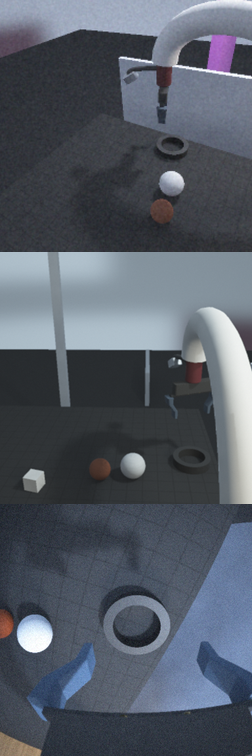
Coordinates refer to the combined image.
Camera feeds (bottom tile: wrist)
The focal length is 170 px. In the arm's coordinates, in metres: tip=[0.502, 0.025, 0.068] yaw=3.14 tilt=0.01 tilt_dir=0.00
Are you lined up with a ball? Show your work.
Ball: at (34, 633)
Spot straight below the gripper: (142, 600)
Gap right in the image ~ -0.169 m
Gap up in the image ~ -0.025 m
Image right, in the arm's axes = (cos(yaw), sin(yaw)) = (cos(3.14), sin(3.14)) = (-1.000, 0.002)
Image up, in the arm's axes = (-sin(yaw), cos(yaw)) = (-0.002, -1.000)
Move = gap right * image right + gap up * image up = -0.169 * (-1.000, 0.002) + (-0.025) * (-0.002, -1.000) = (0.169, 0.025) m
New position = tip + move = (0.502, 0.025) + (0.169, 0.025) = (0.671, 0.050) m
Distance to move = sqrt(0.169**2 + 0.025**2) = 0.171 m
Lined up (within 0.02 m)? 0.171 >= 0.02, so no
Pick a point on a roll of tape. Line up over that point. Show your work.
Roll of tape: at (136, 644)
Spot straight below the gripper: (142, 600)
Gap right in the image ~ -0.010 m
Gap up in the image ~ -0.074 m
Image right, in the arm's axes = (cos(yaw), sin(yaw)) = (cos(3.14), sin(3.14)) = (-1.000, 0.002)
Image up, in the arm's axes = (-sin(yaw), cos(yaw)) = (-0.002, -1.000)
Move = gap right * image right + gap up * image up = -0.010 * (-1.000, 0.002) + (-0.074) * (-0.002, -1.000) = (0.010, 0.074) m
New position = tip + move = (0.502, 0.025) + (0.010, 0.074) = (0.512, 0.099) m
Distance to move = sqrt(0.010**2 + 0.074**2) = 0.075 m
Lined up before the move (within 0.02 m)? 0.075 >= 0.02, so no
